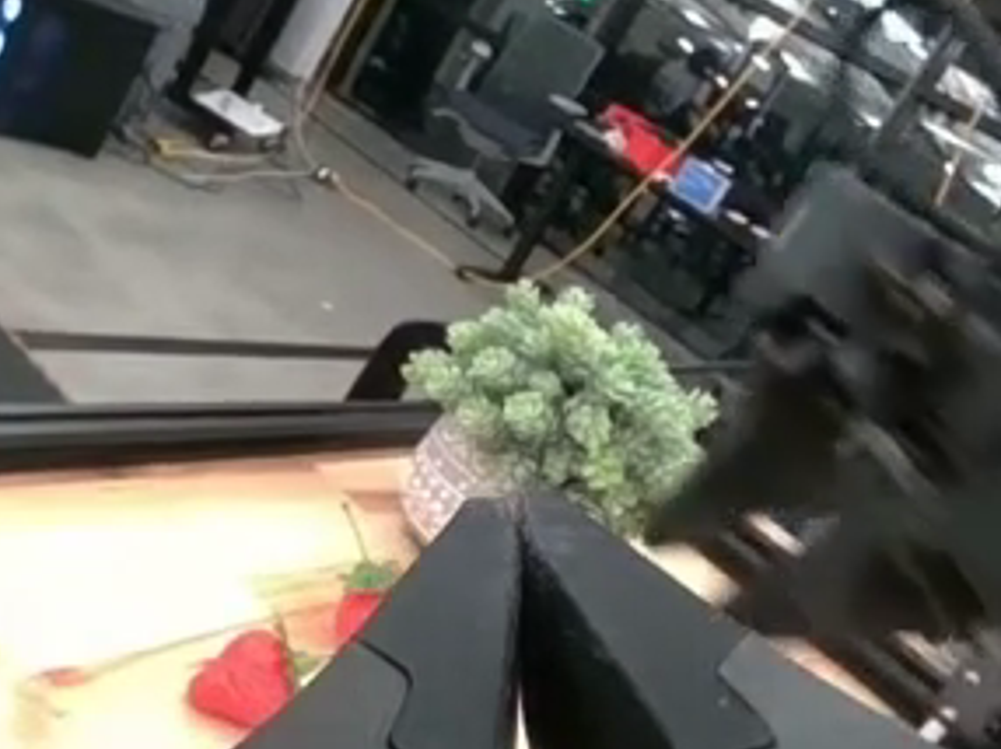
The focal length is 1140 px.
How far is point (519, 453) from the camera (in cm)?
52.1
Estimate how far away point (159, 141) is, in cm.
388.6
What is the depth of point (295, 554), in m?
0.495
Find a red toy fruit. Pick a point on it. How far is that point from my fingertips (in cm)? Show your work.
Where the fingertips would meet: at (508, 546), depth ≈ 11.0 cm
Red toy fruit: at (246, 680), depth ≈ 37.2 cm
Forward = object depth - fingertip depth = 37.2 - 11.0 = 26.2 cm
Right of the fingertips ≈ -6.2 cm
Down from the fingertips ≈ 9.0 cm
Total distance = √(forward² + right² + down²) = √(26.2² + (-6.2)² + 9.0²) = 28.4 cm
